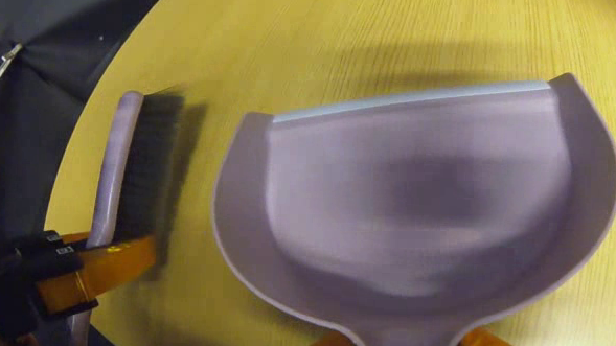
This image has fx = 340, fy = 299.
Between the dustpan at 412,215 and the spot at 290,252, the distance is 6.8 cm.
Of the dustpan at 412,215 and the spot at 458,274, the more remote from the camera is the dustpan at 412,215.
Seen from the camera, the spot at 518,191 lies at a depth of 13.9 cm.
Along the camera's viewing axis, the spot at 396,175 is 16.9 cm out.
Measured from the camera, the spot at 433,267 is 14.5 cm away.
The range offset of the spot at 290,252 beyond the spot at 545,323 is 6.0 cm.
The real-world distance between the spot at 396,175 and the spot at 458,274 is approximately 6.6 cm.
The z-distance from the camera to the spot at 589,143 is 11.6 cm.
